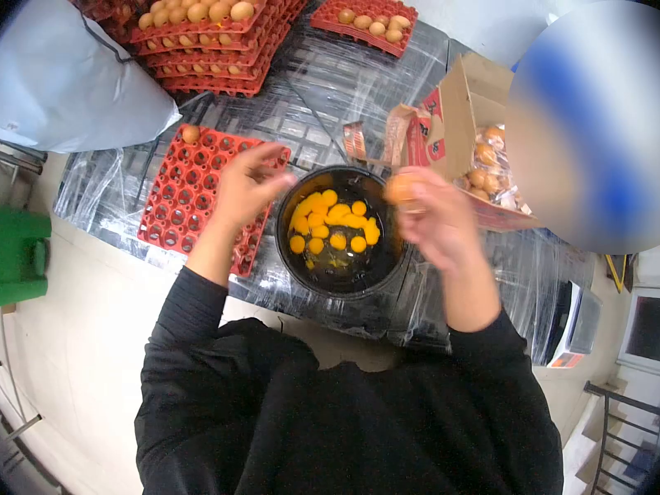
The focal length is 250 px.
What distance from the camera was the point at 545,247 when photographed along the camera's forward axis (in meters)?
0.661

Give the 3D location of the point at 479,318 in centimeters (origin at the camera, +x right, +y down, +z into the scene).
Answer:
(17.1, 8.1, 24.5)

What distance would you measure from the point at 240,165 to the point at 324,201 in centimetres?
27.0

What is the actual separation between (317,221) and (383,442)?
435mm

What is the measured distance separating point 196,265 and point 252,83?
18.37 inches

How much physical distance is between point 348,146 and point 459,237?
42.3 centimetres

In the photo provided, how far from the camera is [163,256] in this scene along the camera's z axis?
1.623ft

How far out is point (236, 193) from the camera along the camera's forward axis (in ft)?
0.928

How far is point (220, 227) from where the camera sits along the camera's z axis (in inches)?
11.11

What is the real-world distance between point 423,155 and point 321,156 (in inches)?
9.70

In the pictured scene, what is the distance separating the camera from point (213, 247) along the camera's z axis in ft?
0.925

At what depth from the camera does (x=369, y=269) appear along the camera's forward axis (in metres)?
0.531

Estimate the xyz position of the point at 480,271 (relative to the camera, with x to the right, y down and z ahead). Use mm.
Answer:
(155, 24, 228)

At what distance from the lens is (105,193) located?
0.474 metres

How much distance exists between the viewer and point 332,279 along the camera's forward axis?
0.524 metres

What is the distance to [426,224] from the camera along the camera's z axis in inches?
9.89

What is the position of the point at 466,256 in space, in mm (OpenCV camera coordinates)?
(133, 8, 223)

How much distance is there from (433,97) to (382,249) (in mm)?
330
